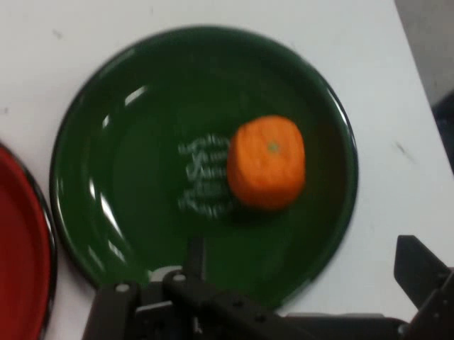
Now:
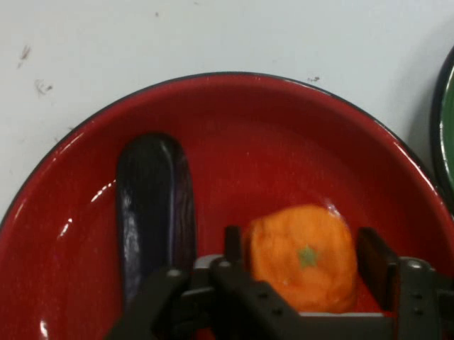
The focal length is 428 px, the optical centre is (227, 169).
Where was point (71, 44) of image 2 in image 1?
out of view
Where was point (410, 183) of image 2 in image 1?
[27, 199]
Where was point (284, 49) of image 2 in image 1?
out of view
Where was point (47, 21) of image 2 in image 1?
out of view
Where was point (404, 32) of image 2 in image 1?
[73, 70]
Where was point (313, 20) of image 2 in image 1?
[6, 59]
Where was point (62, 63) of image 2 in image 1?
out of view
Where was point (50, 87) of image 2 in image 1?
out of view
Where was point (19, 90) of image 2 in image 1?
out of view
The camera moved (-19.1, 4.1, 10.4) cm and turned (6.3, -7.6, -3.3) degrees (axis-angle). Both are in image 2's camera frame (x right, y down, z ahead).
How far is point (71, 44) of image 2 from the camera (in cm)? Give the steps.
In image 1: out of view, so can't triangulate
Depth by eye ≈ 31.6 cm
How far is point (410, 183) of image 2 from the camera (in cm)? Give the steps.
In image 1: (27, 199)
Lens distortion: small
With the camera's turn undone = (27, 199) rotated by (-6.3, 7.6, 3.3) degrees = (88, 235)
Disparity in x = 88 − 410 = -322 px
Pixels from centre = 88 − 227 = -139 px
Depth = (focal length × move right − pixels from centre × move ahead) ÷ disparity = (428 × (-19.1) − (-139) × 10.4) ÷ (-322) = (-8174.8 − (-1445.6)) ÷ (-322) = -6729.2 ÷ (-322) = 20.9 cm
